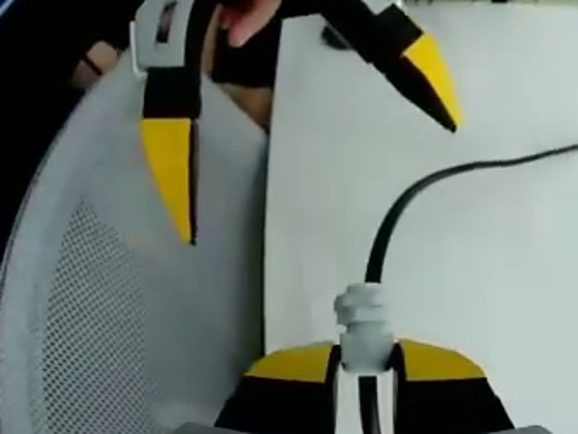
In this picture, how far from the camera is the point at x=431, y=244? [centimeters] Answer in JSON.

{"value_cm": 28.0}

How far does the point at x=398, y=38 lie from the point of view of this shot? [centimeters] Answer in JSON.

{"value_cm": 14.9}

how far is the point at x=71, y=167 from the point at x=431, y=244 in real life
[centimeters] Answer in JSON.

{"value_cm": 28.0}

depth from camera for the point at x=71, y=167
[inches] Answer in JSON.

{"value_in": 8.6}

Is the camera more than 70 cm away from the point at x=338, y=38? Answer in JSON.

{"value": false}

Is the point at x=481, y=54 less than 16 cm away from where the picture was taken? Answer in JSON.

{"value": false}

